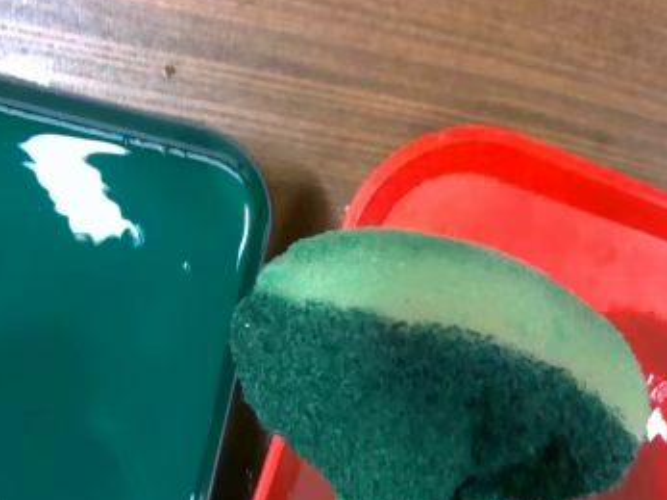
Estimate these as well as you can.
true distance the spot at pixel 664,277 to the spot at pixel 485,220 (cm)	7.7
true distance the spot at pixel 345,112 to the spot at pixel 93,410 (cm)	13.6
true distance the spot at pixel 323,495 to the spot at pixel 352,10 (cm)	17.5
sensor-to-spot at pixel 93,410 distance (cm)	22.8
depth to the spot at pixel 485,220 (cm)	22.6
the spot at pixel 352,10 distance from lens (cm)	22.3
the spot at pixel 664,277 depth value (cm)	22.9
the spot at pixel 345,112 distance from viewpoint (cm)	22.4
